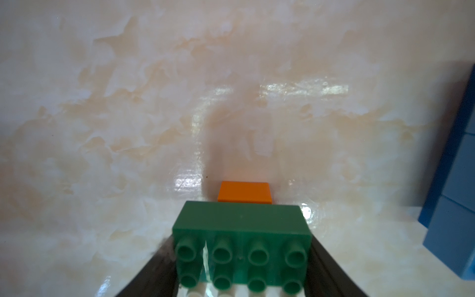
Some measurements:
According to the camera on the gripper, do we move up or down to point at the green brick at column 242, row 231?
Up.
